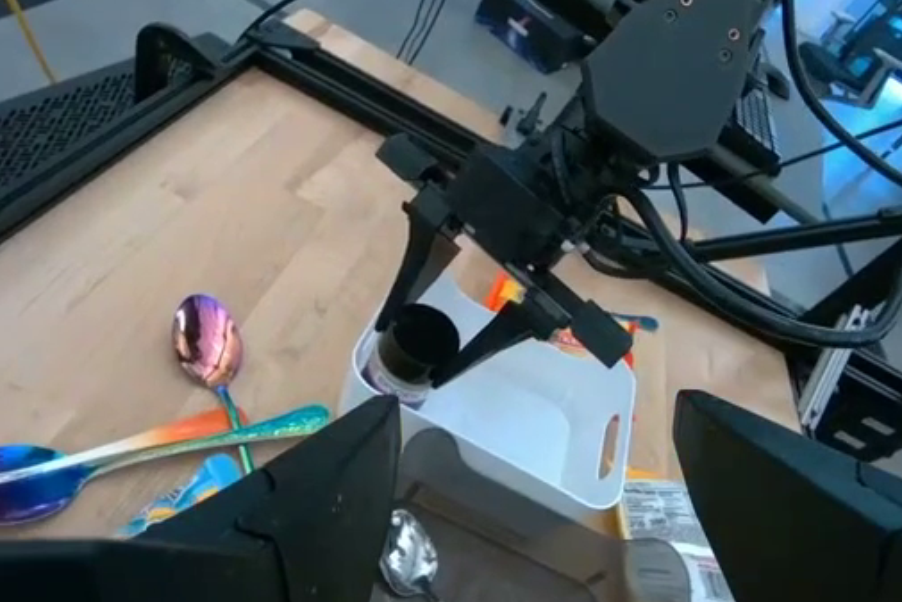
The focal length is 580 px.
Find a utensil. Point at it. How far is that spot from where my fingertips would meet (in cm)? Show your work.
Where the fingertips would meet: pixel (533, 410), depth ≈ 11.0 cm
Utensil: pixel (409, 561), depth ≈ 34.7 cm
Ahead = object depth - fingertip depth = 34.7 - 11.0 = 23.7 cm
Right of the fingertips ≈ -5.2 cm
Down from the fingertips ≈ 13.3 cm
Straight-line distance = √(ahead² + right² + down²) = √(23.7² + (-5.2)² + 13.3²) = 27.7 cm
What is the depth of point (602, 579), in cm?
40.7
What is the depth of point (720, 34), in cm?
24.0
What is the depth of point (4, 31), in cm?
168.7
